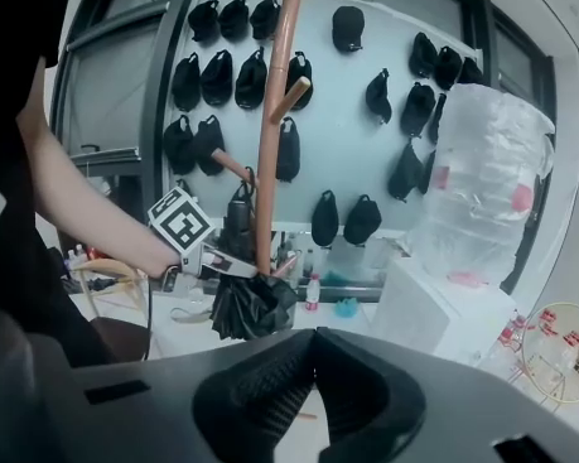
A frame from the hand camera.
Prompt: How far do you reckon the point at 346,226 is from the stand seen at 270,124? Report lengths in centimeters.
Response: Around 70.7 cm

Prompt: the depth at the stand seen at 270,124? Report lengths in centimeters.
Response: Around 29.6 cm

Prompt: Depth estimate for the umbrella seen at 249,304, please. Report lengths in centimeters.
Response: Around 32.8 cm

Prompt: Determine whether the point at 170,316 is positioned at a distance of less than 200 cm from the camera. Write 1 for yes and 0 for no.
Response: 1

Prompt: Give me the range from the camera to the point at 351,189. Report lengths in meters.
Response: Around 0.871 m

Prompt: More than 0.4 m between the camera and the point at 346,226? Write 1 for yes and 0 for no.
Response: 1

